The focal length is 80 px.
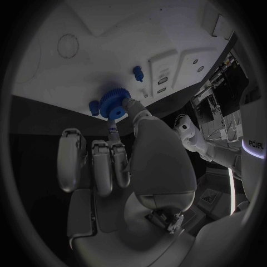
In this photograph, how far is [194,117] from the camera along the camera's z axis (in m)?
1.050

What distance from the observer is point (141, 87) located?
0.153 m

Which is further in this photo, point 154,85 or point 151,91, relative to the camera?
point 151,91

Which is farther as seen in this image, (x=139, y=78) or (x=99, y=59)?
(x=139, y=78)

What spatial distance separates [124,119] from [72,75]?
23.7cm

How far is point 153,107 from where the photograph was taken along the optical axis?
30.5 centimetres

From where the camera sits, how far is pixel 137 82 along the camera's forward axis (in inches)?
5.33

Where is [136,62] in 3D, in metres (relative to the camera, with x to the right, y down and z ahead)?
(0.007, -0.085, 0.093)

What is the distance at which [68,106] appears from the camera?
10.5 centimetres

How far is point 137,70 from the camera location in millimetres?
101

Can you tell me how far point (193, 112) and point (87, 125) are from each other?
156.5 centimetres

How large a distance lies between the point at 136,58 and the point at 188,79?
7.22 inches

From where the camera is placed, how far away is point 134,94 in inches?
6.69

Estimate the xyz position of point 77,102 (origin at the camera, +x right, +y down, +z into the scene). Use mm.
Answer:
(-98, -44, 111)

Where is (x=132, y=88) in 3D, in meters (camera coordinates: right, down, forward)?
(0.002, -0.075, 0.148)

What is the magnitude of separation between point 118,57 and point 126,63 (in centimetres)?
1.6

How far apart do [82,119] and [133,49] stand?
0.578 feet

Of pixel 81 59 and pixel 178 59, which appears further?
pixel 178 59

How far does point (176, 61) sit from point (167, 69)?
0.86 inches

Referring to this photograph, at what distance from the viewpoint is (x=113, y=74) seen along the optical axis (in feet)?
0.323

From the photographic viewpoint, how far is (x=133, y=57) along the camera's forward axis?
0.084 m

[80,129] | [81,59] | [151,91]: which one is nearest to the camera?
[81,59]

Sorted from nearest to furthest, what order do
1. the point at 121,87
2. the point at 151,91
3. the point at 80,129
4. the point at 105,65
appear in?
the point at 105,65 → the point at 121,87 → the point at 151,91 → the point at 80,129
